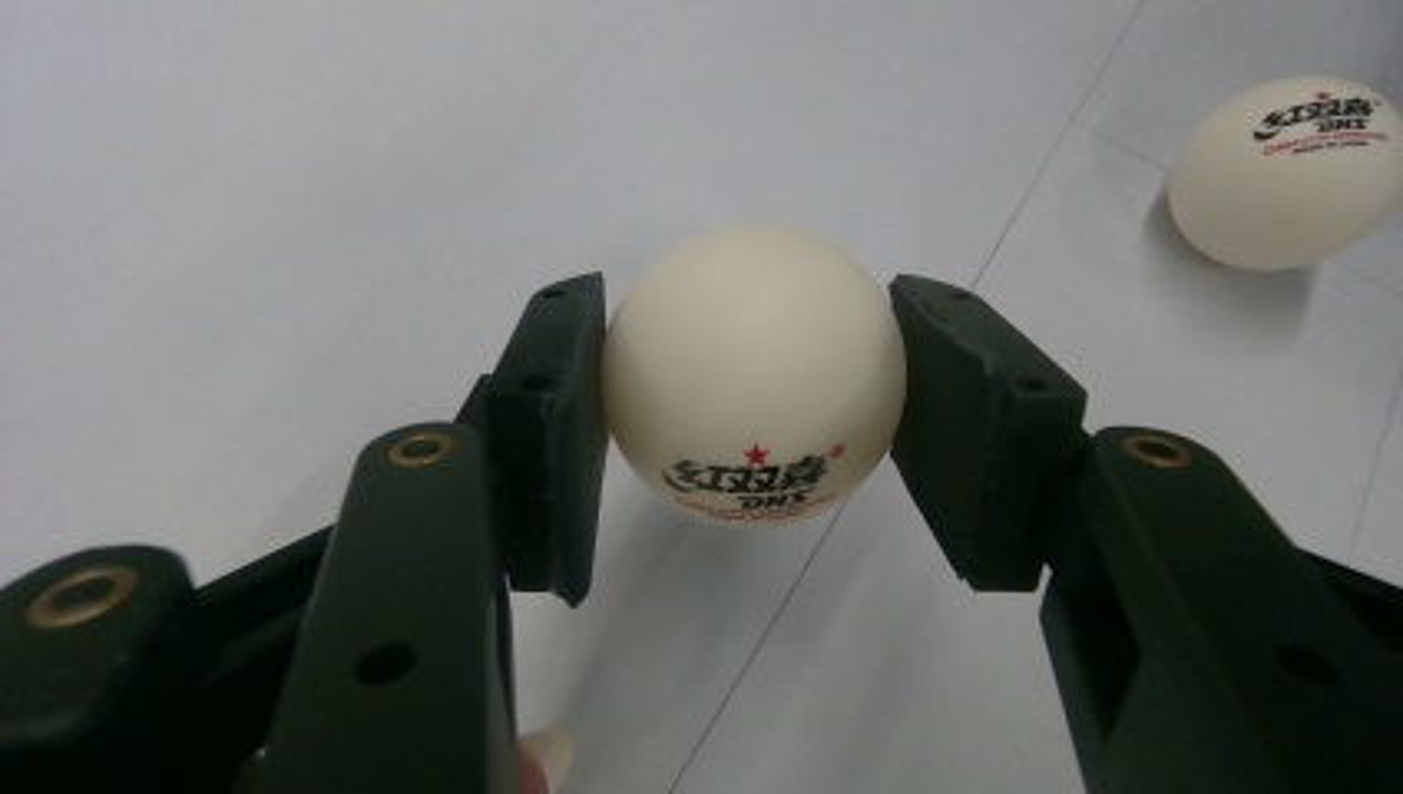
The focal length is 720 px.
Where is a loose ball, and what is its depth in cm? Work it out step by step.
Location: (1288, 170)
Endpoints: (1283, 81), (1283, 269)
Size in pixels = 269 - 81 = 188 px
Real size ≈ 3.8 cm
Distance from the camera = focal length · real size / size in pixels = 720 · 3.8 / 188 = 14.6 cm
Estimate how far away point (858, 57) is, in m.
0.188
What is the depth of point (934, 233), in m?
0.168
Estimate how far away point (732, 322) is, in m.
0.088
